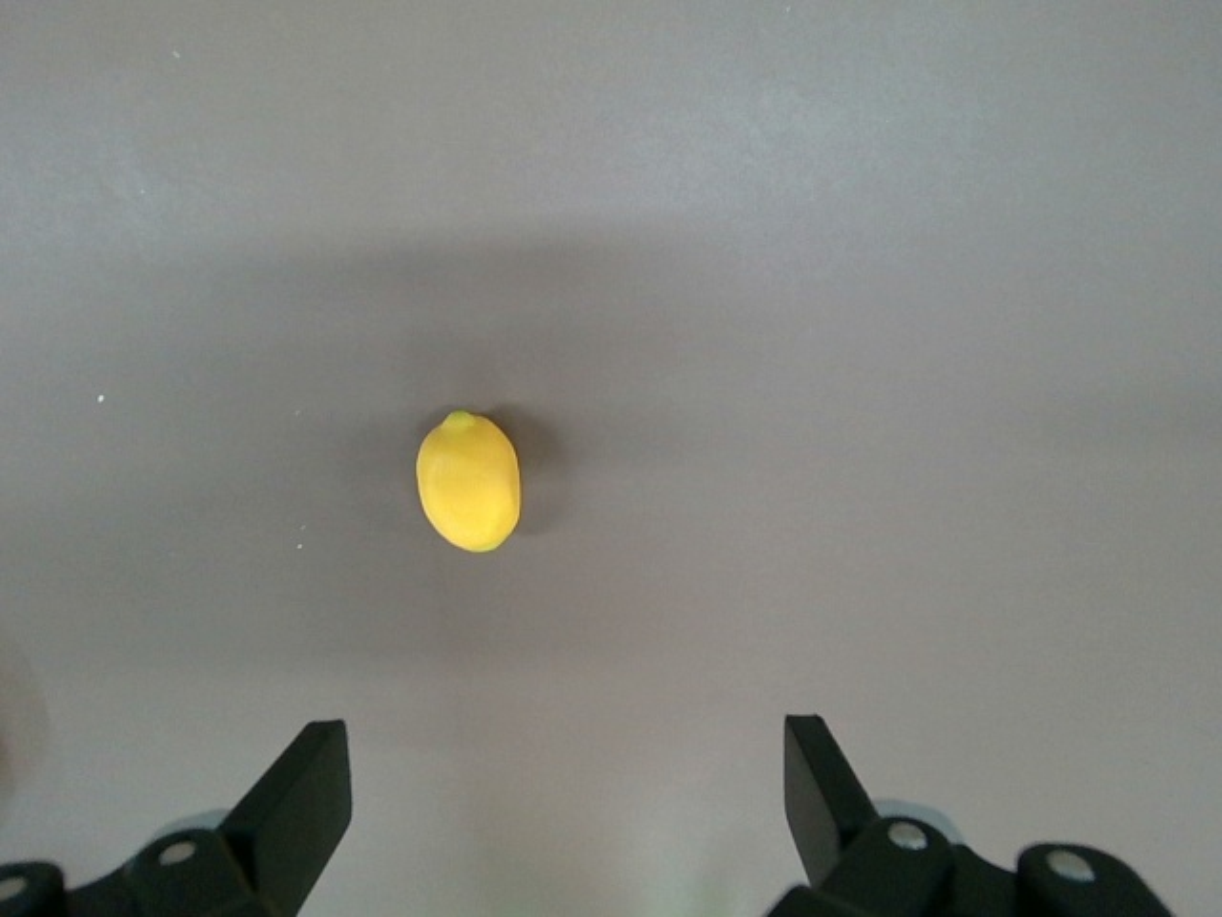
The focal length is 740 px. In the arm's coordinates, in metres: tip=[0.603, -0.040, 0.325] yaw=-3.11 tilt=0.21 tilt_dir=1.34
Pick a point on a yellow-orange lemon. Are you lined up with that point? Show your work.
Yellow-orange lemon: pixel (470, 482)
Going straight down, the gripper lands at: (620, 395)
Gap right in the picture ≈ -0.086 m
Gap up in the picture ≈ -0.039 m
Picture right, in the arm's axes = (cos(yaw), sin(yaw)) = (cos(-3.11), sin(-3.11)) = (-1.000, -0.032)
Picture up, in the arm's axes = (-sin(yaw), cos(yaw)) = (0.032, -1.000)
Move = gap right × picture right + gap up × picture up = -0.086 × (-1.000, -0.032) + (-0.039) × (0.032, -1.000) = (0.085, 0.042) m
New position = tip + move = (0.603, -0.040) + (0.085, 0.042) = (0.688, 0.002) m
Distance to move = √(0.085² + 0.042²) = 0.095 m
Lined up (within 0.02 m)? 0.095 ≥ 0.02, so no
